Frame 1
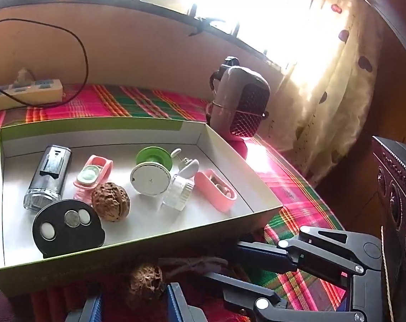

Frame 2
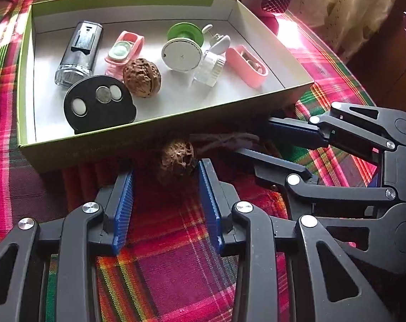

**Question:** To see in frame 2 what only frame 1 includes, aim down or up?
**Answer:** up

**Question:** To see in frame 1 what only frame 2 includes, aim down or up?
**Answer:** down

